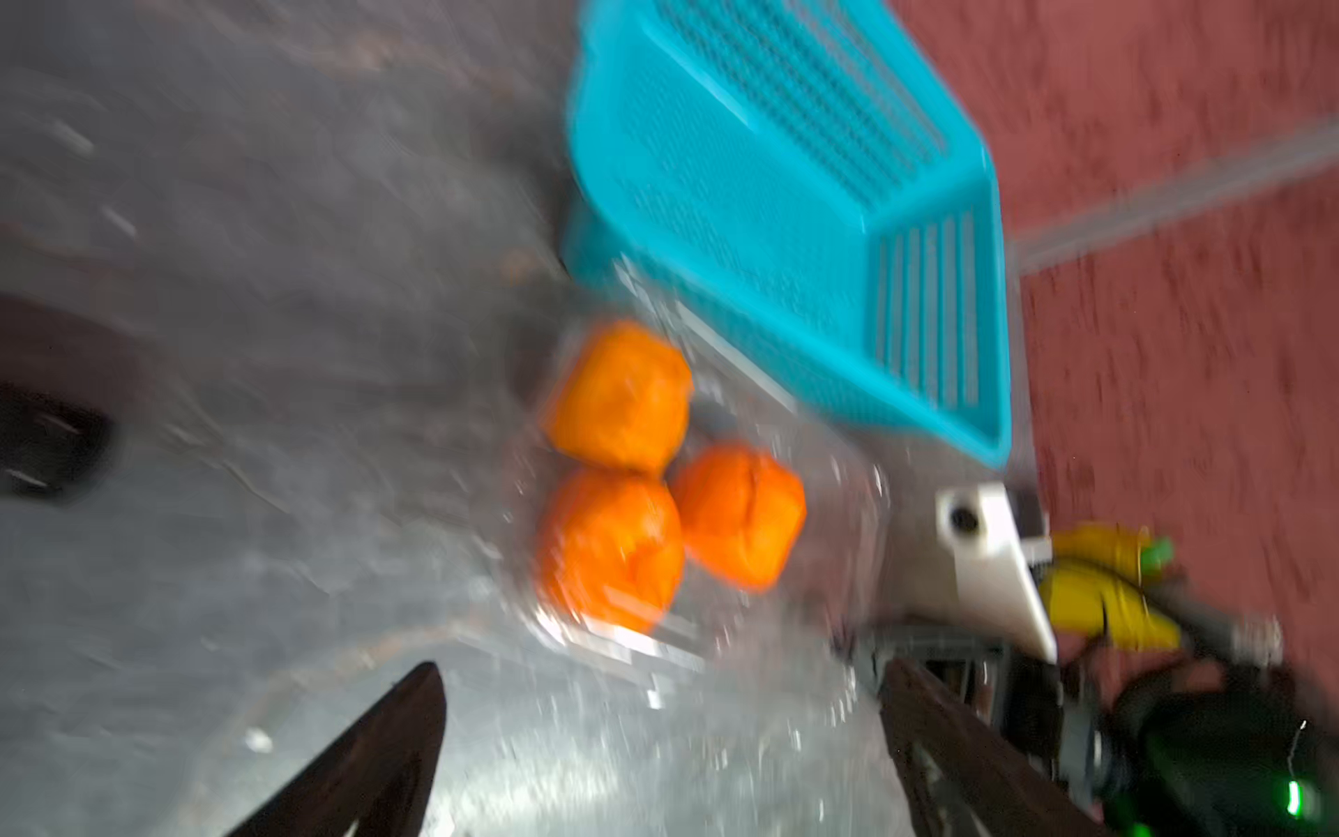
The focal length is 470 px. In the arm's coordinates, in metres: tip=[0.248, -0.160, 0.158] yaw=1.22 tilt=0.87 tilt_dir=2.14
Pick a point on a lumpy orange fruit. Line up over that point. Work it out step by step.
Lumpy orange fruit: pixel (616, 420)
Where the gripper would land: (473, 586)
Error right in the image ≈ 0.044 m
Error up in the image ≈ 0.069 m
Image right, in the arm's axes = (cos(yaw), sin(yaw)) = (cos(1.22), sin(1.22)) = (0.344, 0.939)
Image up, in the arm's axes = (-sin(yaw), cos(yaw)) = (-0.939, 0.344)
Move = error right · image right + error up · image up = 0.044 · (0.344, 0.939) + 0.069 · (-0.939, 0.344) = (-0.050, 0.065) m
New position = tip + move = (0.248, -0.160) + (-0.050, 0.065) = (0.198, -0.095) m
Length of the move = √((-0.050)² + 0.065²) = 0.082 m
Lined up to begin with (within 0.02 m)? 0.082 ≥ 0.02, so no
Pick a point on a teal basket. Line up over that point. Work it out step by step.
Teal basket: pixel (783, 167)
Where the gripper would land: (473, 586)
Error right in the image ≈ 0.228 m
Error up in the image ≈ 0.297 m
Image right, in the arm's axes = (cos(yaw), sin(yaw)) = (cos(1.22), sin(1.22)) = (0.344, 0.939)
Image up, in the arm's axes = (-sin(yaw), cos(yaw)) = (-0.939, 0.344)
Move = error right · image right + error up · image up = 0.228 · (0.344, 0.939) + 0.297 · (-0.939, 0.344) = (-0.200, 0.316) m
New position = tip + move = (0.248, -0.160) + (-0.200, 0.316) = (0.048, 0.156) m
Length of the move = √((-0.200)² + 0.316²) = 0.374 m
Lined up to begin with (within 0.02 m)? 0.374 ≥ 0.02, so no
